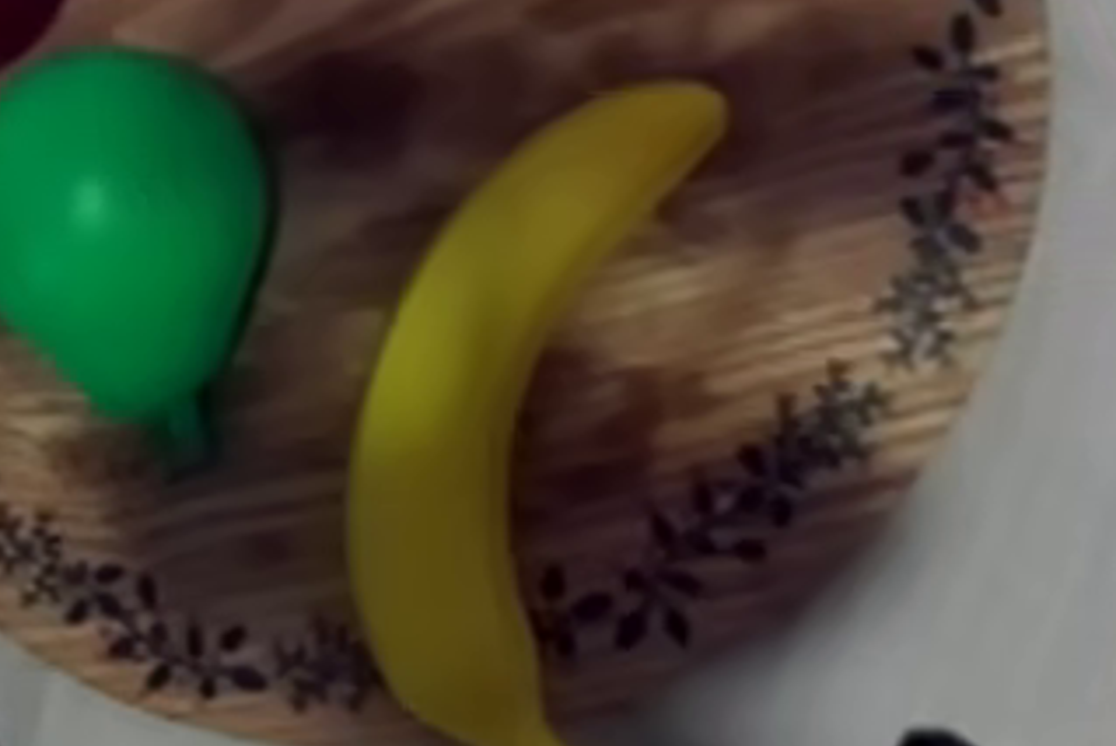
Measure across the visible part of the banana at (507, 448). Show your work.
Real size ≈ 12.6 cm
Edges: (453, 735), (572, 113)
Size in the image = sqrt((572 - 453)^2 + (735 - 113)^2) = 633 px
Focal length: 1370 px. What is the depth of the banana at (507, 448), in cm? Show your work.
Depth = focal length * real size / size in the image = 1370 * 12.6 / 633 = 27.3 cm
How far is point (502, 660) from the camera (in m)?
0.27
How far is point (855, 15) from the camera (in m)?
0.27
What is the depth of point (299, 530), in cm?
29.8
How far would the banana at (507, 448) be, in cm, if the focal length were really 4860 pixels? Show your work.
Depth = focal length * real size / size in the image = 4860 * 12.6 / 633 = 96.7 cm
